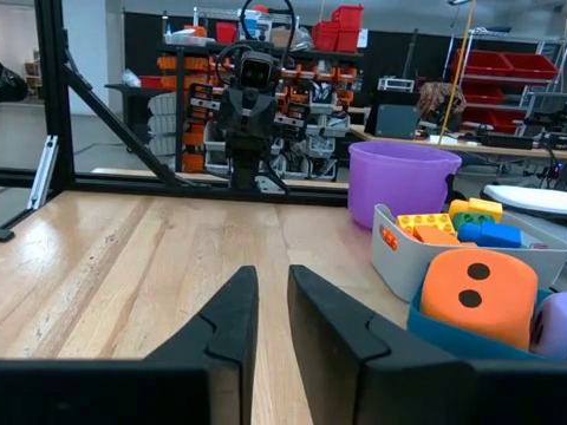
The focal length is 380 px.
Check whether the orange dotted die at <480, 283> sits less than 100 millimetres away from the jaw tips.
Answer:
No.
